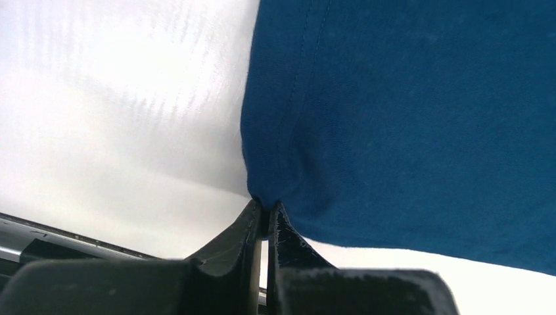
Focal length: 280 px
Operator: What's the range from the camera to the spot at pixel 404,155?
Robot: 14.2 cm
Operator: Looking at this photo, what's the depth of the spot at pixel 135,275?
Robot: 3.3 cm
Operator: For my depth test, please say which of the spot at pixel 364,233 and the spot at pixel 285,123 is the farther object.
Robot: The spot at pixel 364,233
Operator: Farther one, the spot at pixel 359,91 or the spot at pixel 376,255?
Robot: The spot at pixel 376,255
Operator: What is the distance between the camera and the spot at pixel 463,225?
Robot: 16.8 cm
